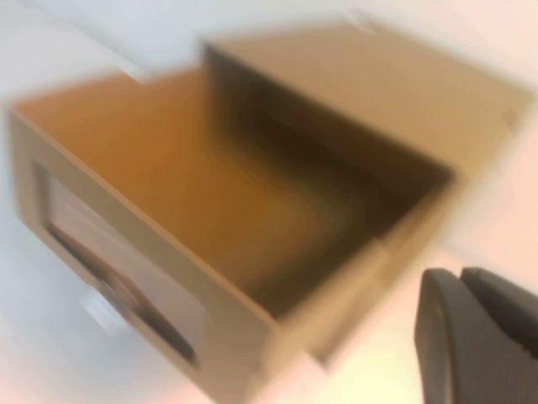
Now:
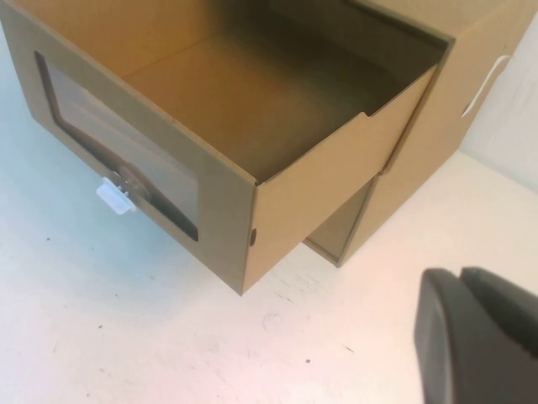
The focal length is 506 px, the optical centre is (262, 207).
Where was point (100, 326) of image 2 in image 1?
out of view
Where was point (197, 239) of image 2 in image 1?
[198, 368]
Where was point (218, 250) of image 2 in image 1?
[224, 386]
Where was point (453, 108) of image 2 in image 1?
[446, 220]
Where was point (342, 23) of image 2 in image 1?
[340, 134]
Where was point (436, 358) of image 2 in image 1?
on the gripper
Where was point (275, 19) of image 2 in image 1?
[272, 123]
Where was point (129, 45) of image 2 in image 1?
[130, 149]
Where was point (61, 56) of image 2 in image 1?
[70, 174]
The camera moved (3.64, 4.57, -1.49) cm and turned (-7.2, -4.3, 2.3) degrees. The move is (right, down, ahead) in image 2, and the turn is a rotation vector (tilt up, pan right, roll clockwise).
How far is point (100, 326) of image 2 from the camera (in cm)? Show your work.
Match in image 1: out of view, so can't triangulate
Depth by eye ≈ 48.2 cm
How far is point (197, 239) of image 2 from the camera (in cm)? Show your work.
Match in image 1: (198, 368)
Lens distortion: small
With the camera's turn undone = (198, 368) rotated by (7.2, 4.3, -2.3) degrees = (243, 301)
Shift in y = 301 − 239 = 62 px
Pixels from centre = 301 − 207 = 94 px
Depth = (focal length × move down − pixels from centre × move ahead) / shift = (506 × 4.57 − 94 × (-1.49)) / 62 = (2312.42 − (-140.06)) / 62 = 2452.48 / 62 = 39.6 cm
